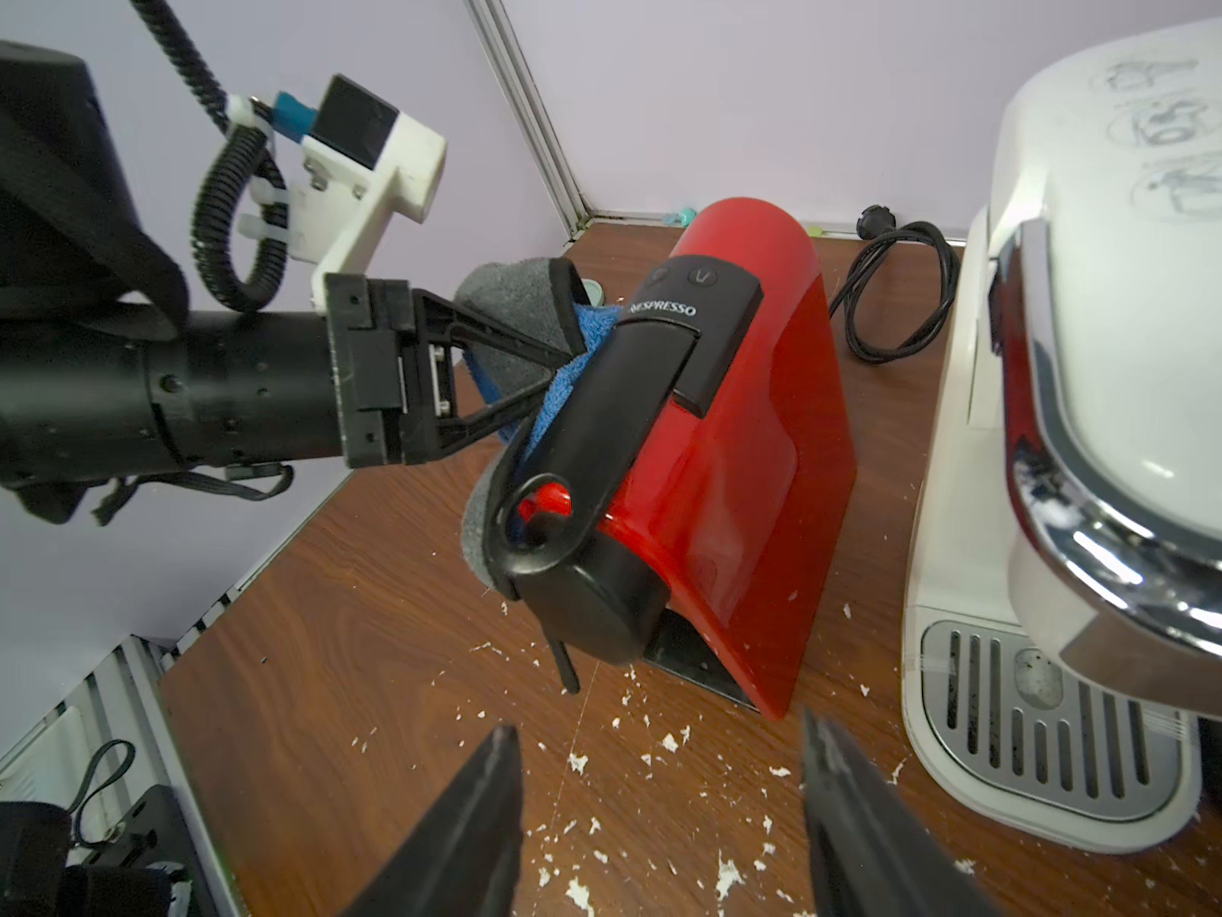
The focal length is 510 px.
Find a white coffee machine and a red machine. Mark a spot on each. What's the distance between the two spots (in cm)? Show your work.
White coffee machine: at (1133, 584), depth: about 9.5 cm
Red machine: at (664, 523), depth: about 17.7 cm
Offset in the image plane: about 8.3 cm
Depth offset = 17.7 - 9.5 = 8.2 cm
Total distance = sqrt(offset in the image plane^2 + depth offset^2) = sqrt(8.3^2 + 8.2^2) = 11.7 cm
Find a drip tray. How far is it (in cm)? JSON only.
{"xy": [1057, 740], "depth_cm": 23.5}
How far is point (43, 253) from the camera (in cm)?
15.0
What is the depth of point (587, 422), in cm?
18.7
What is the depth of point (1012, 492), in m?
0.113
